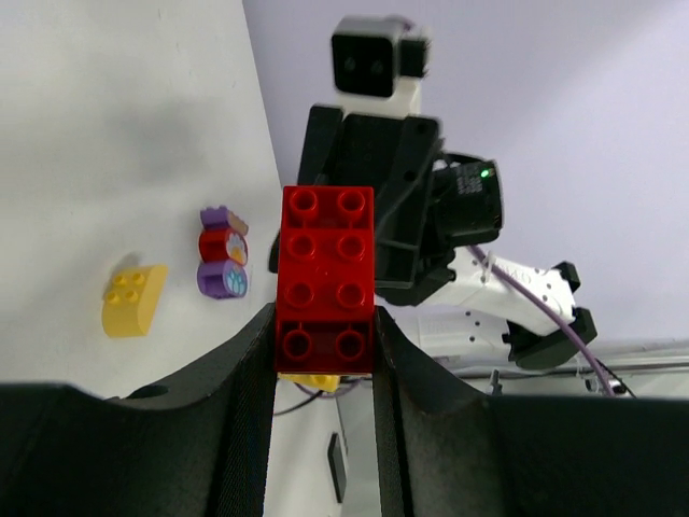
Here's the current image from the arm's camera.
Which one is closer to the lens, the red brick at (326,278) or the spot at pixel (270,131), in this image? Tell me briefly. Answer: The nearer one is the red brick at (326,278).
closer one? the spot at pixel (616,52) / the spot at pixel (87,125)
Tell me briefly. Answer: The spot at pixel (87,125) is closer to the camera.
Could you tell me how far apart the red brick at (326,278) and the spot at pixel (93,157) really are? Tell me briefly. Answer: About 27.9 centimeters, straight-line.
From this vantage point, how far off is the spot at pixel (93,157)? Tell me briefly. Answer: That's 32.2 centimeters.
